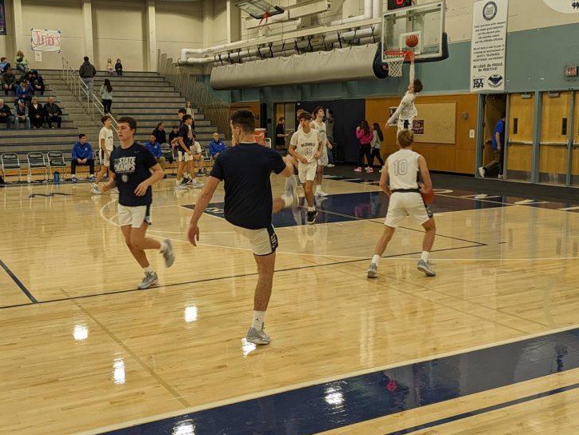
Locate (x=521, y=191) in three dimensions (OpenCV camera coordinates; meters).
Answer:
(5.73, -0.65, 16.42)

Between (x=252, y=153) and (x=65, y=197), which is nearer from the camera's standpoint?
(x=252, y=153)

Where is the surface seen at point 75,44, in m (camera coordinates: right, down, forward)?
(-10.51, -8.50, 31.45)

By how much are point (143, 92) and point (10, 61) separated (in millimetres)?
6475

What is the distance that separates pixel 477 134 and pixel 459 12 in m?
3.82

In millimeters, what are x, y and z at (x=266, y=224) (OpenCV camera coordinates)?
(-186, 54, 5244)

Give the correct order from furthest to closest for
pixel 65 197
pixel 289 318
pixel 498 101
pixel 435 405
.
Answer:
pixel 498 101 → pixel 65 197 → pixel 289 318 → pixel 435 405

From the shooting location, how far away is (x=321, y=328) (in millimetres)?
5852

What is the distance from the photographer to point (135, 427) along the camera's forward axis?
3.92m

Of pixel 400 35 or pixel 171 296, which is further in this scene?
pixel 400 35

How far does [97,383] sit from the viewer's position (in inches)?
180

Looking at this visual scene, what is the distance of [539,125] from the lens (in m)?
18.1

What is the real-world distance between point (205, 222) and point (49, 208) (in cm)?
419

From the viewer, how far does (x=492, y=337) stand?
18.3 ft

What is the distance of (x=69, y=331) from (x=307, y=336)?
2112 mm

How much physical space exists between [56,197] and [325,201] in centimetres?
656

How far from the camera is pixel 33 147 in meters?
22.8

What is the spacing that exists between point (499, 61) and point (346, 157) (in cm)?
809

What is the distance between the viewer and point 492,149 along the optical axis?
19749 mm

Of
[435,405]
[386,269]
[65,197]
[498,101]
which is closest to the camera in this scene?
[435,405]

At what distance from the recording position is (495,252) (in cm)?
909

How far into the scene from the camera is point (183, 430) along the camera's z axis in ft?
12.7
